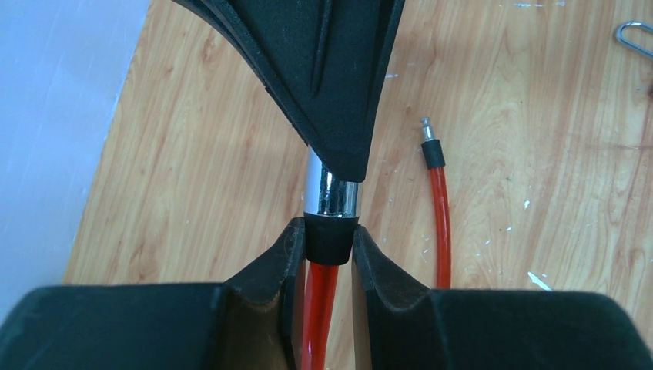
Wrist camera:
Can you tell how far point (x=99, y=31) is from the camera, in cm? 46.6 centimeters
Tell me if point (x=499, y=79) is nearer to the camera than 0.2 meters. No
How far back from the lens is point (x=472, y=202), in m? 0.306 meters
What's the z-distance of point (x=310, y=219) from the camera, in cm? 13.6 centimeters
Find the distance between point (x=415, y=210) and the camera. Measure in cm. 32.3 centimeters
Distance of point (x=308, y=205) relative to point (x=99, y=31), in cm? 51.3 centimeters
